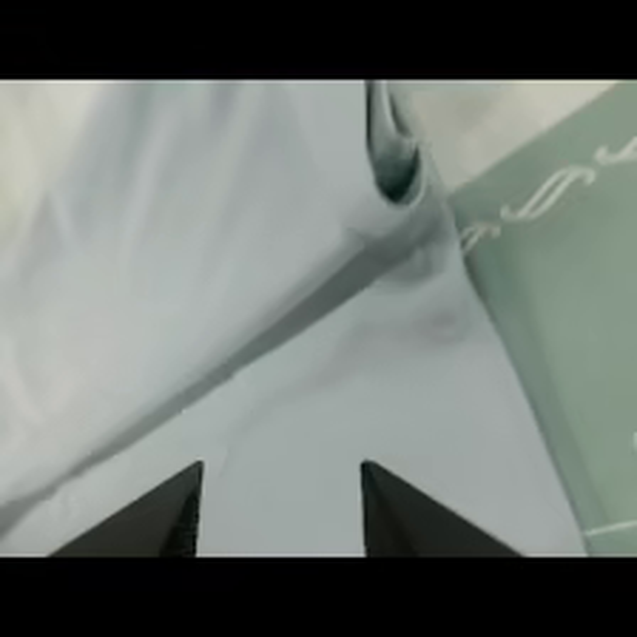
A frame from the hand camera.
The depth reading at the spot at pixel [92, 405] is 45.0 centimeters.
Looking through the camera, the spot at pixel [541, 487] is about 25.4 centimeters away.
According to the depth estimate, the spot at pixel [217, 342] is 35.9 centimeters from the camera.
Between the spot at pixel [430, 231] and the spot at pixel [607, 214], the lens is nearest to the spot at pixel [607, 214].
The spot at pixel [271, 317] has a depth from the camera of 33.0 centimeters.
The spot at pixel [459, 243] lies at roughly 25.9 centimeters from the camera.
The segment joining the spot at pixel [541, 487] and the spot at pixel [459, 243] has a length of 10.1 centimeters.
